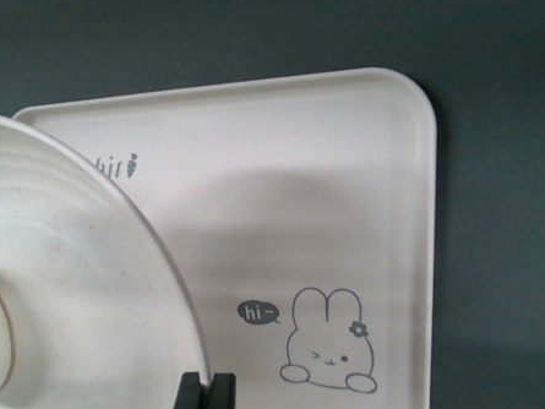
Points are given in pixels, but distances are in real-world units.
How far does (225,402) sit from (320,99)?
18.8 cm

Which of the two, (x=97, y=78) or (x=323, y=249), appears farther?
(x=97, y=78)

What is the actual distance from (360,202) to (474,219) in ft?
0.193

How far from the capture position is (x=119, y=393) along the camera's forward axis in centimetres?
16.9

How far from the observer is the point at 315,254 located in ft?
0.927

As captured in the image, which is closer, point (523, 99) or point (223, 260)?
point (523, 99)

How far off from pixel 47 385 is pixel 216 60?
0.681ft

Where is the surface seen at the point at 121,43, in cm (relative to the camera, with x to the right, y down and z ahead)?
(-10.1, -10.8, 31.7)

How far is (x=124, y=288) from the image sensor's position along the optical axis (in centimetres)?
16.2

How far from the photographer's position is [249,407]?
30.4cm

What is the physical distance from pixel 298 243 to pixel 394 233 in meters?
0.056

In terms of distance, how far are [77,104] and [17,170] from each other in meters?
0.183

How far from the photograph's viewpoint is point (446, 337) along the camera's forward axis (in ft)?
0.873

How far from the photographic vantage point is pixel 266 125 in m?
0.289

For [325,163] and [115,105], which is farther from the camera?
[115,105]

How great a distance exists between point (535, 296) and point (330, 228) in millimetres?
111

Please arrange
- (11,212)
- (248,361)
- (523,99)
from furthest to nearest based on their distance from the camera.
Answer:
(248,361) → (523,99) → (11,212)

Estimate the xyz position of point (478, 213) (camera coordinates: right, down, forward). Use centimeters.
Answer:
(10.7, 0.5, 25.8)

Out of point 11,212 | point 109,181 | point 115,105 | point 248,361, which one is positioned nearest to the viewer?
point 109,181

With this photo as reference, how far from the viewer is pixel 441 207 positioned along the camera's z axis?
0.862 ft

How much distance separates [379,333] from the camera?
0.274 m

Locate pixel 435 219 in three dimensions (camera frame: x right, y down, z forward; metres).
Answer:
(0.087, 0.009, 0.264)

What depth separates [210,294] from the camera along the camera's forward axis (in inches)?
12.07
